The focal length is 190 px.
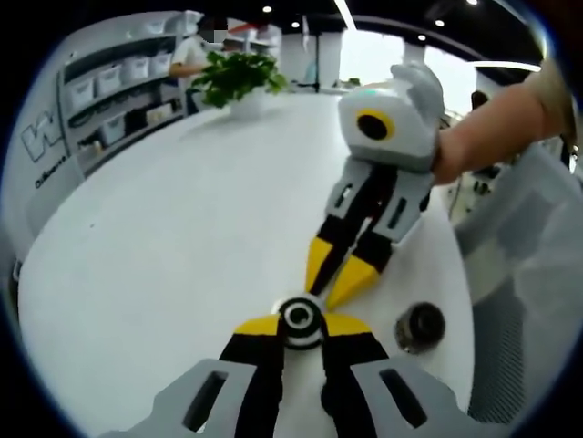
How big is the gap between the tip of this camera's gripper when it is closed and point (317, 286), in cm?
3.2

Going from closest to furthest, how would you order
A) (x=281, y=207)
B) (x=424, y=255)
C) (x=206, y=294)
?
1. (x=206, y=294)
2. (x=424, y=255)
3. (x=281, y=207)

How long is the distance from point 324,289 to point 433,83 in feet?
0.596

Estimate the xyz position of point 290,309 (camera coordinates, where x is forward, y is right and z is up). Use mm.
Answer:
(125, -5, -59)

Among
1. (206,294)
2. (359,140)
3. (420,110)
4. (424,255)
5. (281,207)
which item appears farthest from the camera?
(281,207)

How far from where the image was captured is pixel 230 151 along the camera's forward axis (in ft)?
1.285

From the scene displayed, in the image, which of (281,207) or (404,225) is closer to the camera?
(404,225)

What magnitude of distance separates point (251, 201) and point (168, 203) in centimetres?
14.2

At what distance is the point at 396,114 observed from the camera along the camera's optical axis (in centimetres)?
9.5

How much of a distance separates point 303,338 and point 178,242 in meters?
0.175

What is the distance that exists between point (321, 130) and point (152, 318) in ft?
1.791

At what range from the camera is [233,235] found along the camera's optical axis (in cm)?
20.5

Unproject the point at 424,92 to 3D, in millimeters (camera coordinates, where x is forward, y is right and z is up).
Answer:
(84, 83, 86)

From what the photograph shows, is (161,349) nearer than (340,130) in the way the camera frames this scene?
Yes

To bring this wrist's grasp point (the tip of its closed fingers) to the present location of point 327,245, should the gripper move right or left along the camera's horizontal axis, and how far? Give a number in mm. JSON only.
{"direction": "right", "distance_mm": 19}

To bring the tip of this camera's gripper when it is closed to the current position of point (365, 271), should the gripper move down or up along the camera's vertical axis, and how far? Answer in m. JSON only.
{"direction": "up", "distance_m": 0.027}

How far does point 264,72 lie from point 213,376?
73.3 centimetres

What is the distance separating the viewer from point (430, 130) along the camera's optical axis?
0.325ft

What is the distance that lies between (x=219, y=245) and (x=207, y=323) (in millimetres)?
85

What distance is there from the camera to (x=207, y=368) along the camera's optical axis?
5.0 centimetres

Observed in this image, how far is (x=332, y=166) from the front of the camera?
1.056 feet

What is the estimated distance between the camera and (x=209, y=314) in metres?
0.138

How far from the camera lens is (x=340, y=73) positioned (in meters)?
3.674

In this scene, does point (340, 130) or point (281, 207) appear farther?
point (340, 130)

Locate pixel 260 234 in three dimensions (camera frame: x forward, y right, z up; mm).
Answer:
(206, -41, -11)

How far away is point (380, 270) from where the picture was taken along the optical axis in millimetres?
124

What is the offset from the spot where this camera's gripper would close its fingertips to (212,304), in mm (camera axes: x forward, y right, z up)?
(30, -77, -10)
